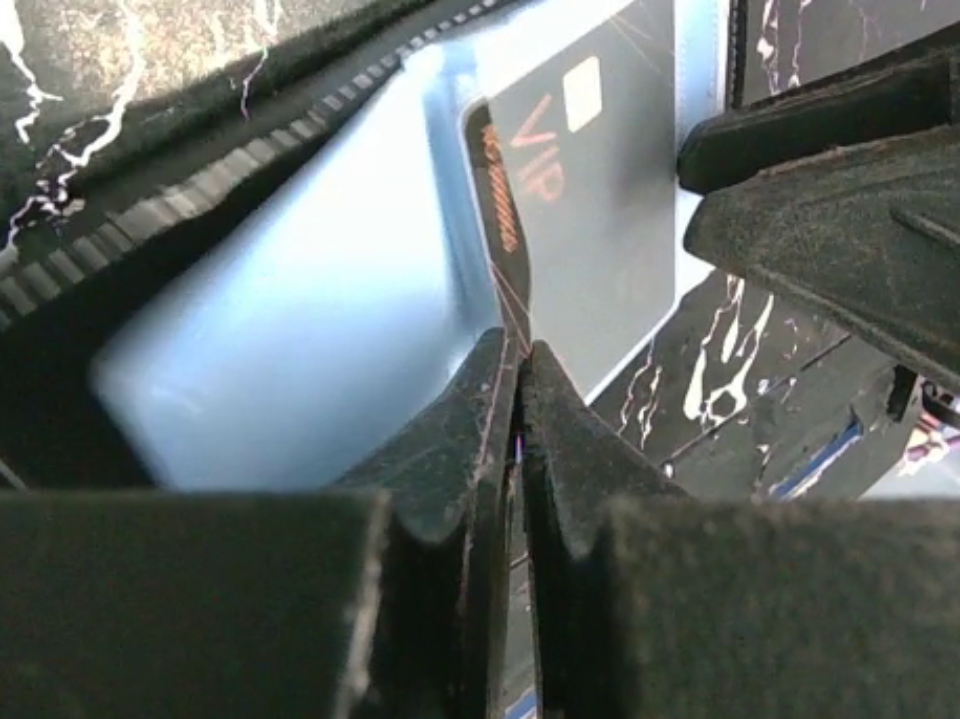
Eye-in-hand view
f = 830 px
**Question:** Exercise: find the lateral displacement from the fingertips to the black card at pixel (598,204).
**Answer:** 15 mm to the right

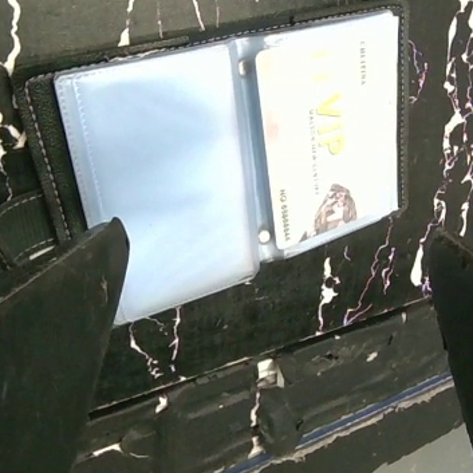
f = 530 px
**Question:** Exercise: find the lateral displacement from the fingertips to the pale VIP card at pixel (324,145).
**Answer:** 19 mm to the right

